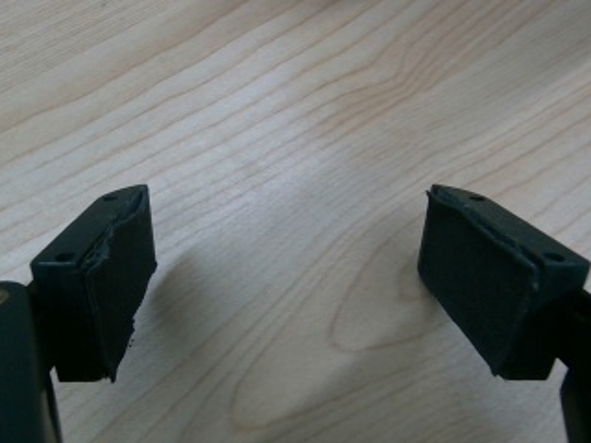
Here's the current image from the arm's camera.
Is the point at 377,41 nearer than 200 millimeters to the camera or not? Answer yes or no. Yes
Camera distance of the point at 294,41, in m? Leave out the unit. 0.140
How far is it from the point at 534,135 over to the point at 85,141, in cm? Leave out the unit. 13.7
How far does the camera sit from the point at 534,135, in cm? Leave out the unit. 12.5
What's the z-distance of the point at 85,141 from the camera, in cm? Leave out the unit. 12.2
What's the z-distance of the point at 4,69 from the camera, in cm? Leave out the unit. 13.4
